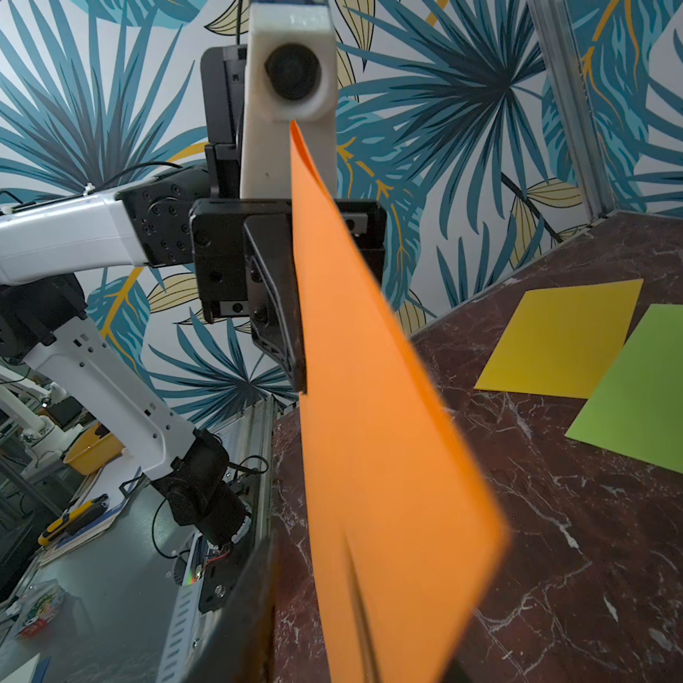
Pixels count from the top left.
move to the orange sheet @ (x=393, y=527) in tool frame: right 1 cm, up 4 cm, back 2 cm
